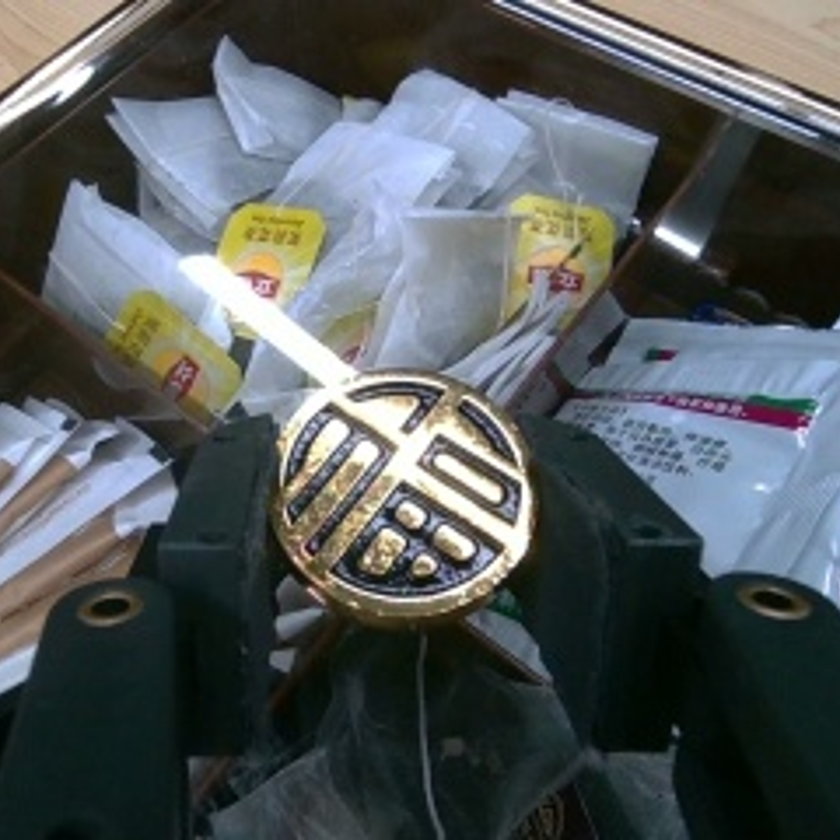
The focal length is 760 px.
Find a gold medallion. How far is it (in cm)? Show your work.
Position in the image: (404, 505)
Opposite edges: (278, 498), (533, 498)
Span in pixels = 533 - 278 = 255 px
Real span: about 3.0 cm
Depth = focal length * real span / span in pixels = 760 * 3.0 / 255 = 8.9 cm
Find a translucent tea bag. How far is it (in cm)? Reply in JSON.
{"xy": [281, 106], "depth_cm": 19.9}
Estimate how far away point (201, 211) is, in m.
0.18
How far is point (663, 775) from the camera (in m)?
0.11
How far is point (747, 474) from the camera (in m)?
0.14
